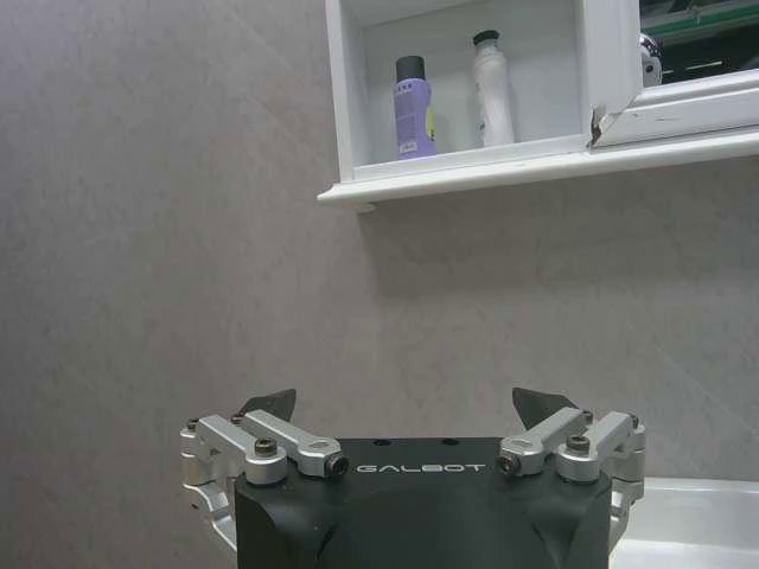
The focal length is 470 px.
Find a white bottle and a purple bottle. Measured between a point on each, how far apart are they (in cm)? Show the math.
White bottle: at (496, 129), depth ~ 53.4 cm
Purple bottle: at (415, 125), depth ~ 52.1 cm
Gap in the image plane ~ 9.4 cm
Depth gap = 53.4 - 52.1 = 1.3 cm
Straight-line distance = sqrt(gap in the image plane**2 + depth gap**2) = sqrt(9.4**2 + 1.3**2) = 9.5 cm
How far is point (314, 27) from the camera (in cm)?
63.4
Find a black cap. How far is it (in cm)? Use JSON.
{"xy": [409, 68], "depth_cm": 52.2}
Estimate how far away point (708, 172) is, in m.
0.52
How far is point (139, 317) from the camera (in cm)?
75.8
